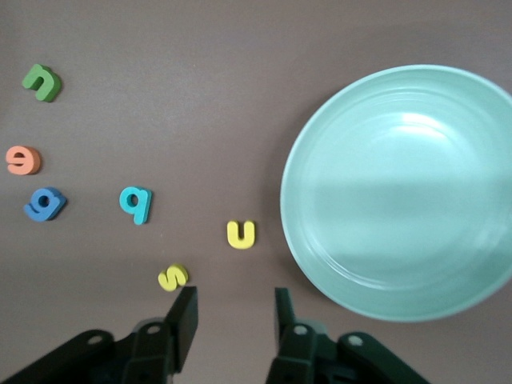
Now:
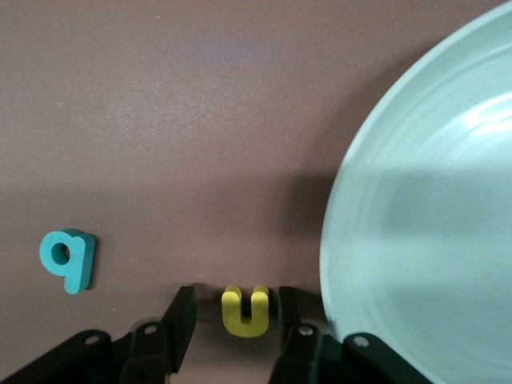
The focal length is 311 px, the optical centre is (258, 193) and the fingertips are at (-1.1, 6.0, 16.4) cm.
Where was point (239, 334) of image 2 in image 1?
[237, 246]
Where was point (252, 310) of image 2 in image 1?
[244, 232]
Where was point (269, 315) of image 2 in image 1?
[254, 236]
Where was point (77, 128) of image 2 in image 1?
[144, 125]
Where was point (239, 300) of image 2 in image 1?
[237, 226]
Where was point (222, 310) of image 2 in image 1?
[227, 231]
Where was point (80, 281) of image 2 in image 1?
[143, 217]
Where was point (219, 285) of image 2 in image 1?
[225, 219]
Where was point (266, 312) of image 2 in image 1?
[253, 233]
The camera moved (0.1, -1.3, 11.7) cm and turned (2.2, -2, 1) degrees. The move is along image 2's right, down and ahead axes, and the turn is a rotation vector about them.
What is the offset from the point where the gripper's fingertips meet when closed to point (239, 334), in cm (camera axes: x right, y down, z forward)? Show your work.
Same point in image 1: (237, 246)
Lens distortion: small
With the camera's turn undone = (237, 246) rotated by (-2.2, 2, -1) degrees = (249, 259)
Disparity in y = 259 - 334 = -75 px
Pixels from centre = 259 - 193 = 66 px
Depth = (focal length * move down - pixels from centre * move ahead) / disparity = (311 * (-1.3) - 66 * 11.7) / (-75) = (-404.3 - 772.2) / (-75) = -1176.5 / (-75) = 15.7 cm
Right of the camera = (x - centre x) * depth / focal length = (239 - 258) * 15.7 / 311 = -1.0 cm
Down from the camera = (y - centre y) * depth / focal length = (334 - 193) * 15.7 / 311 = 7.1 cm
From the fingertips = (right, down, depth) - fingertips = (-1.0, 7.1, 15.7) - (-1.1, 6.0, 16.4) = (0.1, 1.1, -0.7) cm
Is that point where the fingertips would close? maybe
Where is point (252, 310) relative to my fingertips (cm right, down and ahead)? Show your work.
Same point in image 1: (244, 232)
Lens distortion: small
With the camera's turn undone = (244, 232) rotated by (-2.2, 2, -1) degrees = (256, 244)
Disparity in y = 244 - 310 = -66 px
Pixels from centre = 244 - 193 = 51 px
Depth = (focal length * move down - pixels from centre * move ahead) / disparity = (311 * (-1.3) - 51 * 11.7) / (-66) = (-404.3 - 596.7) / (-66) = -1001 / (-66) = 15.2 cm
Right of the camera = (x - centre x) * depth / focal length = (252 - 258) * 15.2 / 311 = -0.3 cm
Down from the camera = (y - centre y) * depth / focal length = (310 - 193) * 15.2 / 311 = 5.7 cm
From the fingertips = (right, down, depth) - fingertips = (-0.3, 5.7, 15.2) - (-1.1, 6.0, 16.4) = (0.8, -0.3, -1.2) cm
Is that point where the fingertips would close? yes
